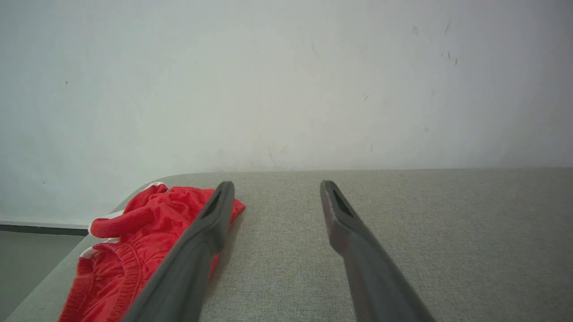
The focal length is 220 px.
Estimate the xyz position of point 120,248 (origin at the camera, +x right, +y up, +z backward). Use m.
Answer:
(-0.196, -0.112, -0.253)

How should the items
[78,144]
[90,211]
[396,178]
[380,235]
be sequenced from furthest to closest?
[90,211] > [78,144] > [396,178] > [380,235]

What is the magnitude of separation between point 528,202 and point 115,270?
0.530 meters

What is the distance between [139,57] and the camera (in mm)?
484

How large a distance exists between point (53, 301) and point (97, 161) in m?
0.501

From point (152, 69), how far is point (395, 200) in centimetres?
56.4

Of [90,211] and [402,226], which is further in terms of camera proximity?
[90,211]

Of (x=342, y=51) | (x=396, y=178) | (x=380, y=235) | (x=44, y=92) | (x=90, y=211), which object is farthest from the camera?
(x=90, y=211)

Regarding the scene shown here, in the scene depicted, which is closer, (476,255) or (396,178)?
(476,255)

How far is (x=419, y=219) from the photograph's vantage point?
0.941ft

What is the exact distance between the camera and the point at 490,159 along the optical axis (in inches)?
23.14

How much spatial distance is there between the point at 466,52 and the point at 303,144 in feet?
1.355

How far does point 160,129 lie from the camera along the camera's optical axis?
0.578 m

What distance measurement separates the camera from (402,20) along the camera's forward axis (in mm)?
430

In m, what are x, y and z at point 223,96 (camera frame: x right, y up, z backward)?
(-0.150, 0.139, -0.528)

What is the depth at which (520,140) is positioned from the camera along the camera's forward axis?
0.555 m

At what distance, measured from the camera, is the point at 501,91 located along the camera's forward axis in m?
0.497

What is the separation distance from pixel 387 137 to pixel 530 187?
296mm

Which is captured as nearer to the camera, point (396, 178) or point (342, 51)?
point (396, 178)

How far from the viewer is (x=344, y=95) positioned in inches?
20.41

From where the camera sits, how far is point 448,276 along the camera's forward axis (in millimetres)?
219

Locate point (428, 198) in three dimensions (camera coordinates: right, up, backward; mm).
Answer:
(210, -65, -320)

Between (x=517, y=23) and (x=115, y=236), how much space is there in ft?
2.635
